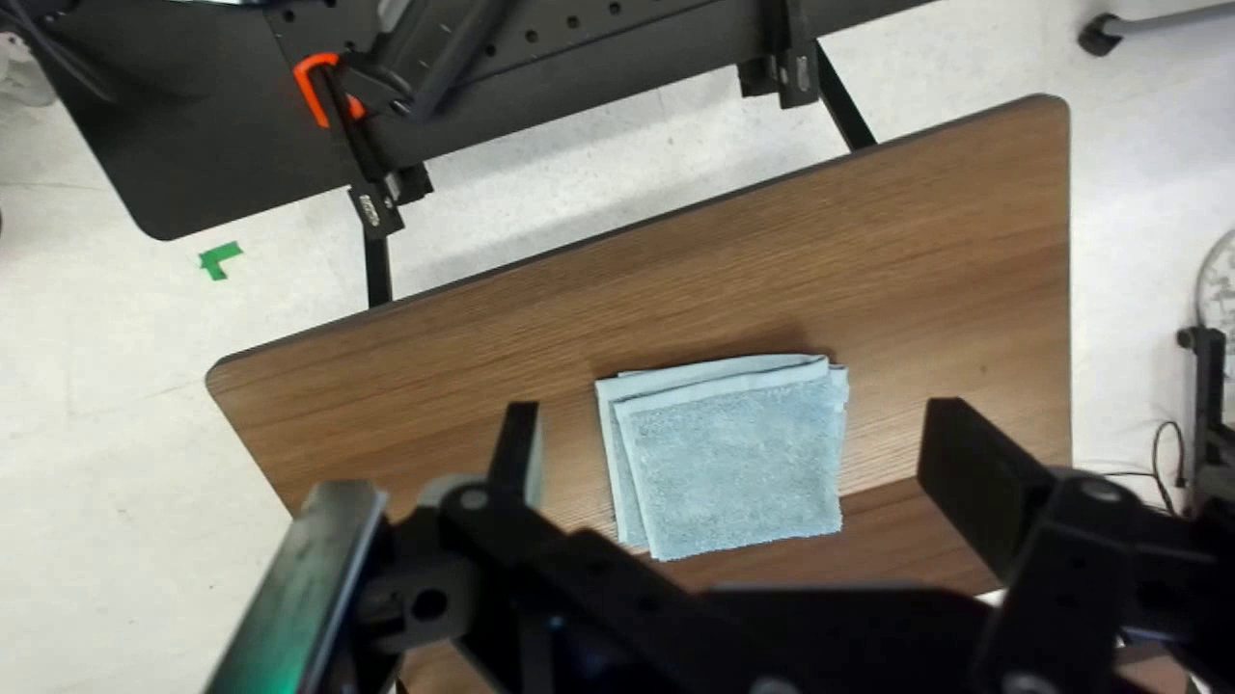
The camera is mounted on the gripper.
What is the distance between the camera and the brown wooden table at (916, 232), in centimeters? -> It's about 50.6 cm away.
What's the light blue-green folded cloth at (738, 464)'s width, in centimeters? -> Around 18.8 cm across.
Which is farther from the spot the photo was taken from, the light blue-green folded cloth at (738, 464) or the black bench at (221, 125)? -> The light blue-green folded cloth sits farther back.
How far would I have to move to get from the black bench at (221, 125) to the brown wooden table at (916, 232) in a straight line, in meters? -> It's about 0.466 m.
